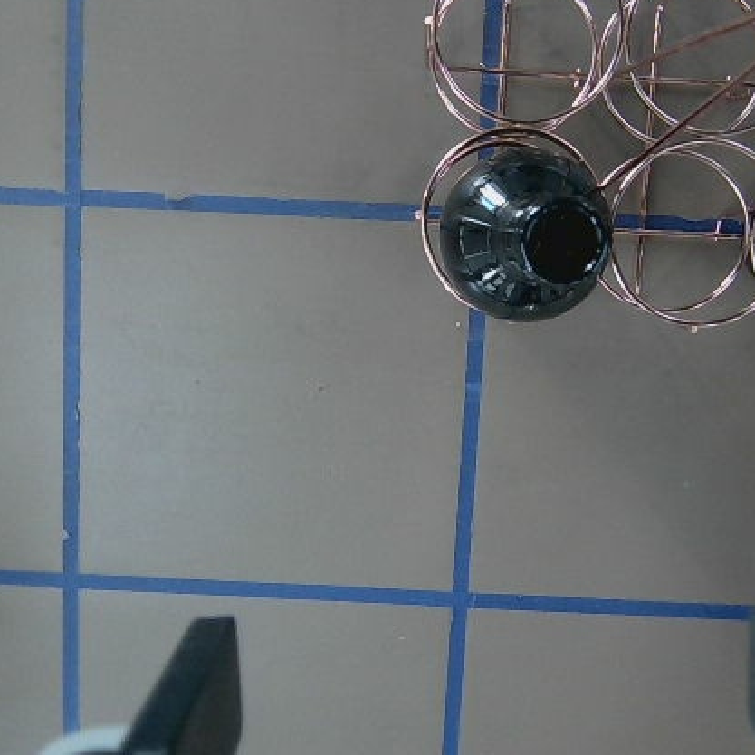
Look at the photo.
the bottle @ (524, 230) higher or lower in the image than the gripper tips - higher
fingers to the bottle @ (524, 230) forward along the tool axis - 0.093 m
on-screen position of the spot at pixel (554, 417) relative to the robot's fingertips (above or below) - above
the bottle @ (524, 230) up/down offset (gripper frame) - up by 0.077 m
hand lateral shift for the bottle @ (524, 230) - right by 0.017 m
